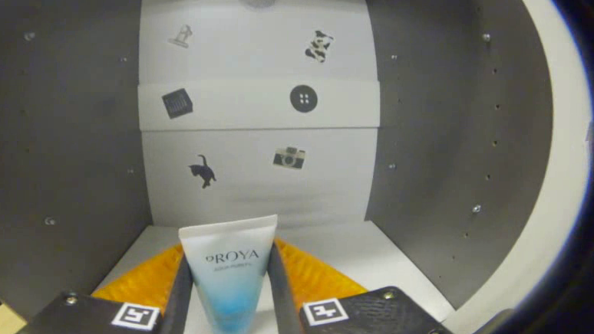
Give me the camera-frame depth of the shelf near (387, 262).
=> Somewhere near 26.9 centimetres.
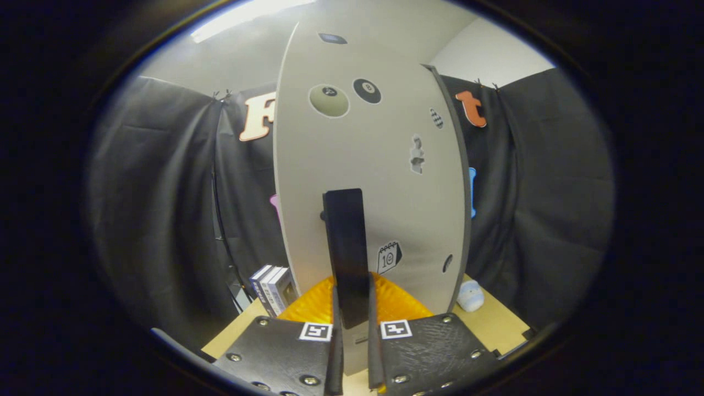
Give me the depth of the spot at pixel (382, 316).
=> Somewhere near 8.2 centimetres.
